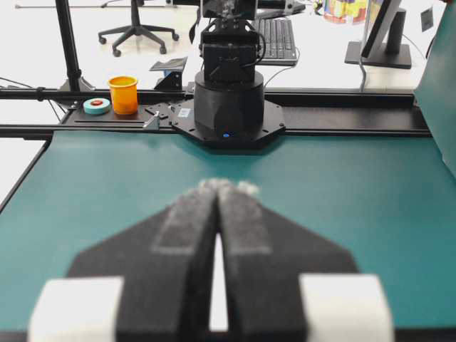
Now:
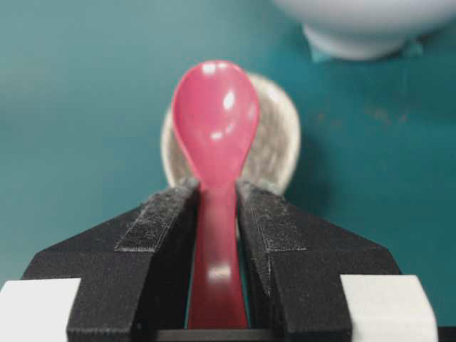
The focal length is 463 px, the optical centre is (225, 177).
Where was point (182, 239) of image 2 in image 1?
on the gripper
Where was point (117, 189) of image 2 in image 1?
out of view
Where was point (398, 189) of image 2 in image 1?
out of view
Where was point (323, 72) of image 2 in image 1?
out of view
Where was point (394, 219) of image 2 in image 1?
out of view
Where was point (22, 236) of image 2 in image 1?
out of view
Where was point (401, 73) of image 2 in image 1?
out of view
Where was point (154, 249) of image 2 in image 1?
on the gripper
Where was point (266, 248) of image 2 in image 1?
on the gripper
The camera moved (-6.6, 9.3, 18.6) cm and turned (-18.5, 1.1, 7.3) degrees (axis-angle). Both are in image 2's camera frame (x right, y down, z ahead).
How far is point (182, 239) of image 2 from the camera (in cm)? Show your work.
Match in image 1: it moves with the camera, so can't triangulate
Estimated depth ≈ 12.4 cm
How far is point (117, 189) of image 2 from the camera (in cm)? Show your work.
Match in image 1: out of view, so can't triangulate
Estimated depth ≈ 23.0 cm
